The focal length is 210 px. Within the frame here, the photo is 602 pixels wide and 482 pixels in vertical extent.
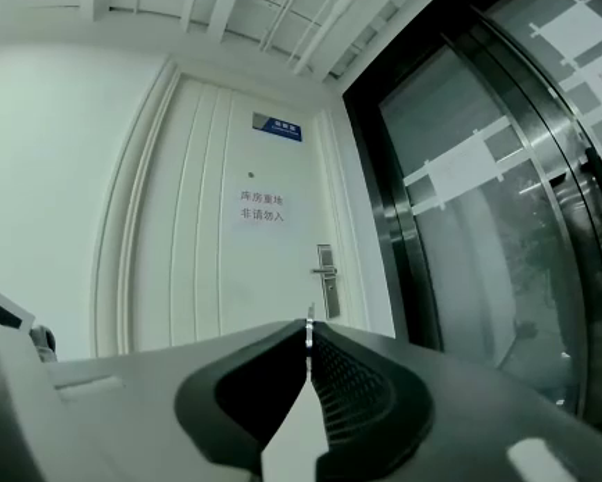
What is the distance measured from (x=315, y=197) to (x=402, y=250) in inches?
22.02

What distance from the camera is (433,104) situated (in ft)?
2.854

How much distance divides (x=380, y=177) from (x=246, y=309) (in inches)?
39.96

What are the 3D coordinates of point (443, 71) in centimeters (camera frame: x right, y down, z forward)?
(77.4, -92.6, 78.0)

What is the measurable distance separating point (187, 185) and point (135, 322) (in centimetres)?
50.3

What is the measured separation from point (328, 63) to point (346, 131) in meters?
0.545

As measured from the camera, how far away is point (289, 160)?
990mm

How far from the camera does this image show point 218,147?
32.68 inches

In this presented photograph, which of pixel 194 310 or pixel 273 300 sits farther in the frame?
pixel 273 300

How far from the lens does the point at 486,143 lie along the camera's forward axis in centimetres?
66.1

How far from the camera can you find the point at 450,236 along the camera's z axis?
0.853m

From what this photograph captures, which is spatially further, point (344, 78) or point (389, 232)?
point (344, 78)

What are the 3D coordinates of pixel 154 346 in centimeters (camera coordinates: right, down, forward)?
(-45.1, 32.9, 55.4)

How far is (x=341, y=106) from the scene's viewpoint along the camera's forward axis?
132.6 centimetres

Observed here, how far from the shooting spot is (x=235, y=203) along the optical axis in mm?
808

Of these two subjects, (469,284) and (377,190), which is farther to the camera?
(377,190)

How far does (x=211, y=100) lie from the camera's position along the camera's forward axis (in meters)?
0.865

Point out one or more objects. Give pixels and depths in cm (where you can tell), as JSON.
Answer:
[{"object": "key", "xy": [311, 317]}, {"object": "lock", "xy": [326, 274], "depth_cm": 91.2}]
